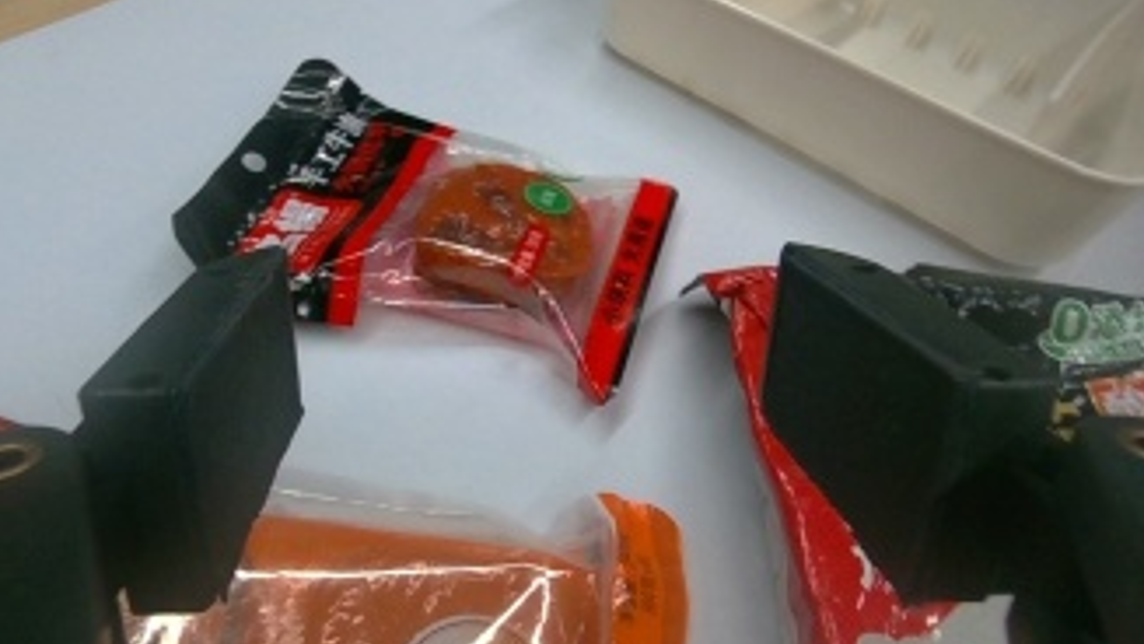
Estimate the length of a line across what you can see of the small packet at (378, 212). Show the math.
Physical span ≈ 15.0 cm
Endpoints: (230, 159), (638, 306)
Span in the image = sqrt((638 - 230)^2 + (306 - 159)^2) = 434 px
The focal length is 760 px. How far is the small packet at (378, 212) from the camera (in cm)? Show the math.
Depth = focal length * physical span / span in the image = 760 * 15.0 / 434 = 26.3 cm
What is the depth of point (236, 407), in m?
0.086
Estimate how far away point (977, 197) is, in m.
0.267
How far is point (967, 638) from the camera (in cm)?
16.7
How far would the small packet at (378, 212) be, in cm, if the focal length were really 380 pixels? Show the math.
Depth = focal length * physical span / span in the image = 380 * 15.0 / 434 = 13.1 cm
